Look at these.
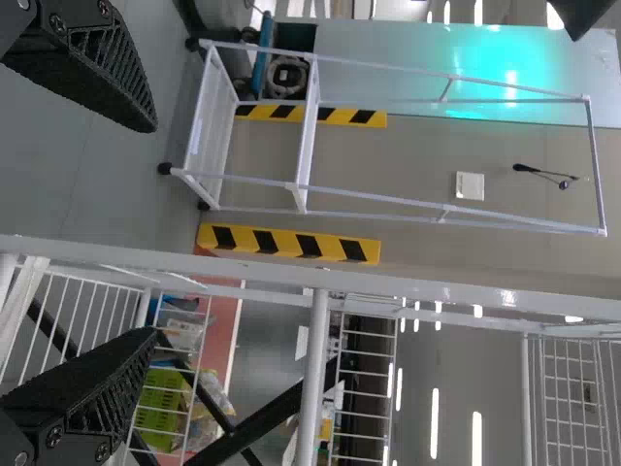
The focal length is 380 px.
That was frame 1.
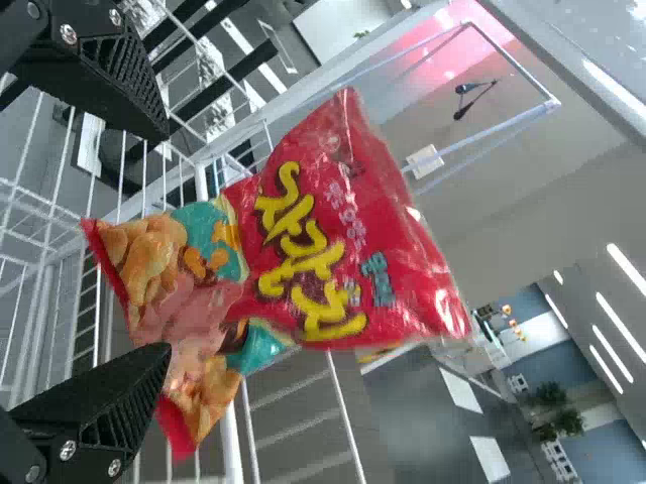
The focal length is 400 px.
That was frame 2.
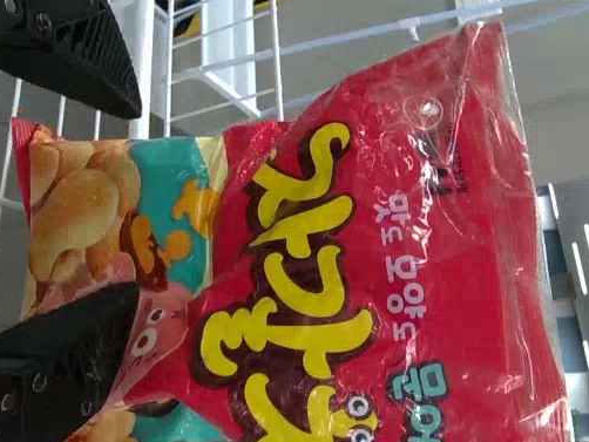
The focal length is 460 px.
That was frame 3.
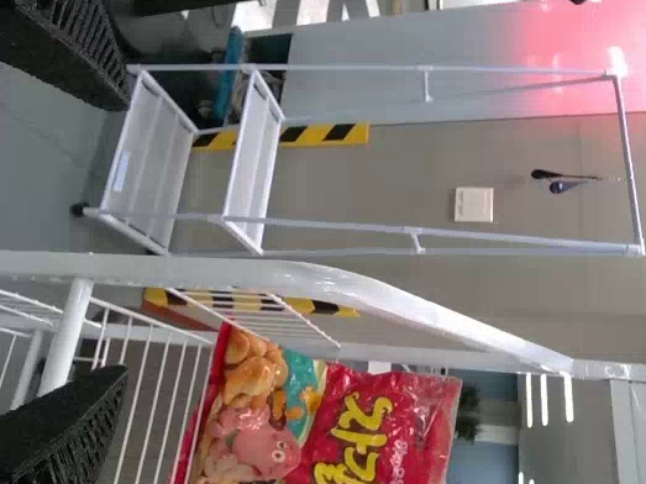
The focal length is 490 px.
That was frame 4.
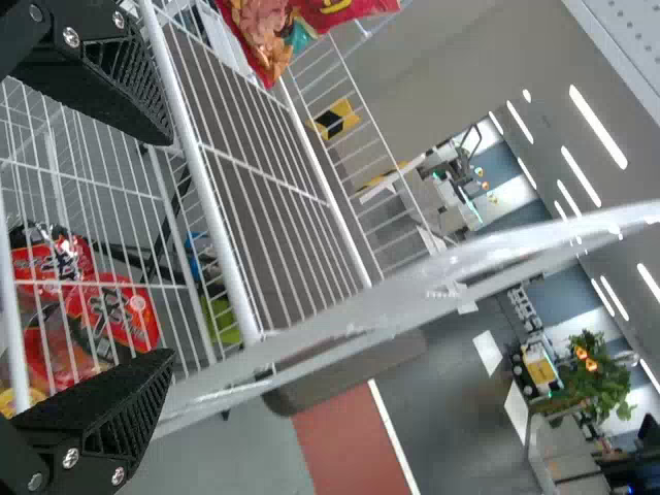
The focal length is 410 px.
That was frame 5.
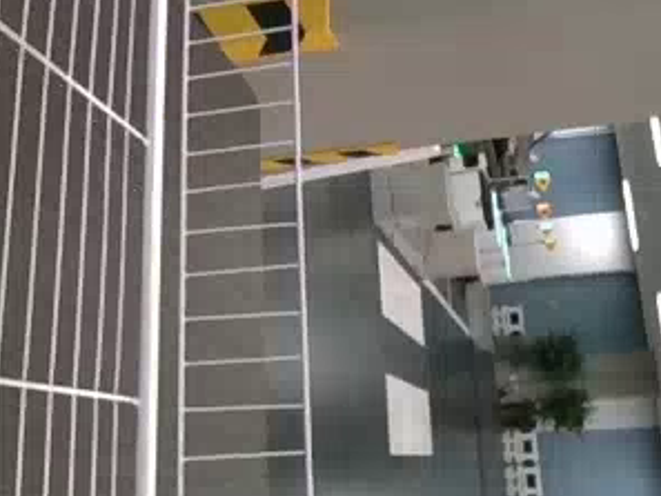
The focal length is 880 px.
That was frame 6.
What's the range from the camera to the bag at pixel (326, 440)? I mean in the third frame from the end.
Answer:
1.3 feet
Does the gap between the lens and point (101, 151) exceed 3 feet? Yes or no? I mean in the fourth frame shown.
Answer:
Yes
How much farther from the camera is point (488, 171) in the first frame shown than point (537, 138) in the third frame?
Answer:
1.0 feet
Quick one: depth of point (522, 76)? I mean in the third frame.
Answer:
3.8 feet
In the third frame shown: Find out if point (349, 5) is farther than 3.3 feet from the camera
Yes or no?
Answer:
Yes
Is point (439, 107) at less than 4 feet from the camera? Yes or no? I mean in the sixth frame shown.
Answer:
No
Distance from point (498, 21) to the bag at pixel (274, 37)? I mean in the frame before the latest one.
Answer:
4.5 feet
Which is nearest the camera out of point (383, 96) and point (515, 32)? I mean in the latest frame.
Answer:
Point (515, 32)
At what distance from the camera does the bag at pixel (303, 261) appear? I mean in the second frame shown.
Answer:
0.8 feet
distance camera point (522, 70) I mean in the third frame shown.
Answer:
3.8 feet
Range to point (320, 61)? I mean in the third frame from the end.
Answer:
6.7 feet
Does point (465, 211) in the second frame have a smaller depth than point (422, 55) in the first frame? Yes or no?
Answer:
Yes
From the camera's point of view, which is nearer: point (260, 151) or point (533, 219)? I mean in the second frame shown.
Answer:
Point (533, 219)
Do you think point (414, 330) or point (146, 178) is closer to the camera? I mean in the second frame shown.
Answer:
Point (414, 330)
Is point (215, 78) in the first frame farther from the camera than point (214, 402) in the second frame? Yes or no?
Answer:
Yes
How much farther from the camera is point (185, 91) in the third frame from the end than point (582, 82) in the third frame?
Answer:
3.0 feet
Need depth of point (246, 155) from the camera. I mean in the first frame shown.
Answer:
5.8 feet
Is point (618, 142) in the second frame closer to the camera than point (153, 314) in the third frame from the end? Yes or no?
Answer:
Yes
